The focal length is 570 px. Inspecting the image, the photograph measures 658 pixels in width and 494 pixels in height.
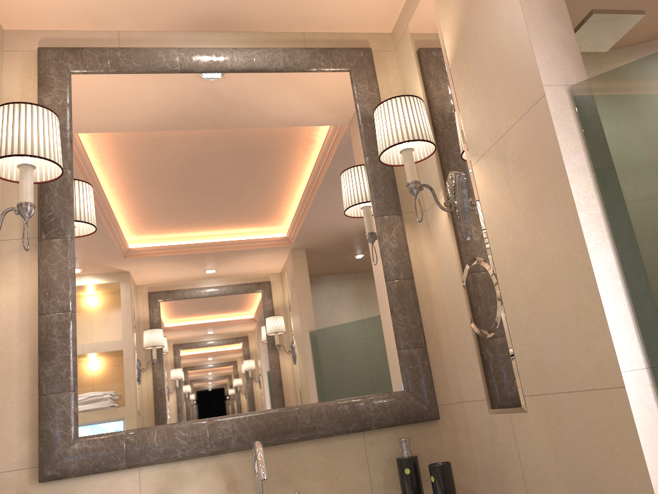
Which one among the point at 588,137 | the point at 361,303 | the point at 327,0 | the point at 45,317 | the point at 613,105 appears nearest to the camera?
the point at 45,317

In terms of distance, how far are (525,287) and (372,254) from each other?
0.57 meters

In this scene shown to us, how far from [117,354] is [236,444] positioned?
420 millimetres

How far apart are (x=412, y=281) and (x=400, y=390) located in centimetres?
35

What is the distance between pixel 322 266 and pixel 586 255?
2.76ft

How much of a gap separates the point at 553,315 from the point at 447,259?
0.56 meters

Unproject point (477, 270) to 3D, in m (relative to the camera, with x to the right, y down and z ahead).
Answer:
(0.42, 0.07, 1.63)

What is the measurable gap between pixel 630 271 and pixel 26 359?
11.4ft

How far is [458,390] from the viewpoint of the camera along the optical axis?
5.90 feet

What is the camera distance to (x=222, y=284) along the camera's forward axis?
68.2 inches

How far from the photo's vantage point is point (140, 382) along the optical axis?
63.2 inches

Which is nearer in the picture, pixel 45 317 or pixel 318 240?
pixel 45 317

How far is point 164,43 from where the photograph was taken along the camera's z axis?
195cm

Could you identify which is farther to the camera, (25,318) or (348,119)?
(348,119)

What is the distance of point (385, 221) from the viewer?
6.17ft

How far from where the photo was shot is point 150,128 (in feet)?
6.01

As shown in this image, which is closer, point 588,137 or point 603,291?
point 603,291

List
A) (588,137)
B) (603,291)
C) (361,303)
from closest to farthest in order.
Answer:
(603,291), (361,303), (588,137)

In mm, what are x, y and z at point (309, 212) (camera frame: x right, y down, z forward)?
(-64, -112, 1857)

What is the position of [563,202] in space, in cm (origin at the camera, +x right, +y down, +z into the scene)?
(51, -10, 124)

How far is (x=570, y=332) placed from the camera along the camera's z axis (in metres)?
1.25

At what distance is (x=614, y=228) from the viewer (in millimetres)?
3752

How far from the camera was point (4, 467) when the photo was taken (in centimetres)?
150
